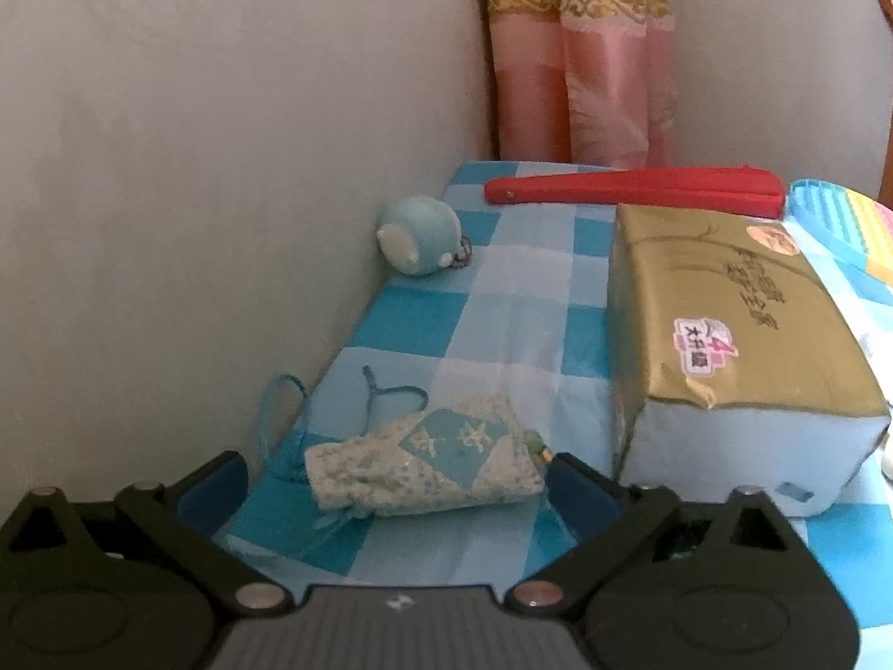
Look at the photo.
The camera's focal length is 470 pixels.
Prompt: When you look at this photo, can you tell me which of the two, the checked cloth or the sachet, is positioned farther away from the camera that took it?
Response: the checked cloth

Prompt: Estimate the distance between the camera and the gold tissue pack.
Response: 12.1 cm

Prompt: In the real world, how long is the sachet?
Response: 7.4 cm

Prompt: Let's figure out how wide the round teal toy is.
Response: 4.9 cm

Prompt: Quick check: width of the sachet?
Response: 3.4 cm

